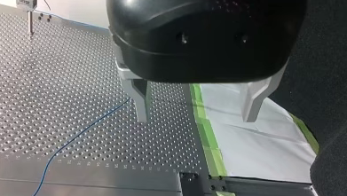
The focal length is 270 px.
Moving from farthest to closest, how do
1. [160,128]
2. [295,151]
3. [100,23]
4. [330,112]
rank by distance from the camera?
[100,23], [330,112], [295,151], [160,128]

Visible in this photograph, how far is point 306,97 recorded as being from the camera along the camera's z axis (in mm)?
1004

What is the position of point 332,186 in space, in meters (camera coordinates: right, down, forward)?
(0.430, 0.241, 0.723)

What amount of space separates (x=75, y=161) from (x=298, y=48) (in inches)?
33.21

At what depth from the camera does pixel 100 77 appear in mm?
841

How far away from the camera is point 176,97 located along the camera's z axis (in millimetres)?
887

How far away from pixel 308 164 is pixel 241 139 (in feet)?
0.758

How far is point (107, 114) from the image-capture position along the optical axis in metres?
0.727

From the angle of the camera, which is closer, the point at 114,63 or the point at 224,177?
the point at 224,177

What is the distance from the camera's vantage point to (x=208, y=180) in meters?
0.656

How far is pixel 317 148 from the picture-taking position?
924 mm

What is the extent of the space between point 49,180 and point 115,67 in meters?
0.461

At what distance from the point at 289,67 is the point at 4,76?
0.937m

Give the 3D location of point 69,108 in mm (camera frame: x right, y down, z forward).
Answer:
(-268, 28, 700)

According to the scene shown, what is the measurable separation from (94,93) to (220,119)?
0.400m

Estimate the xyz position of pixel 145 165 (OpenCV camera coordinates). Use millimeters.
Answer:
(-65, 160, 634)

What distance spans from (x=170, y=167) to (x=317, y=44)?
681 mm

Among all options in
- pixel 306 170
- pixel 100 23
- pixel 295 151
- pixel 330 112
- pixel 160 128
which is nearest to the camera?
pixel 160 128

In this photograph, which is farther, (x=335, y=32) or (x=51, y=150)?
(x=335, y=32)

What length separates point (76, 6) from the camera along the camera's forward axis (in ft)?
3.678

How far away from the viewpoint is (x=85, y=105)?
0.726 m

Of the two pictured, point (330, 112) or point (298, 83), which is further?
point (298, 83)

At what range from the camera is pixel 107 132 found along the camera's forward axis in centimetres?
67.7
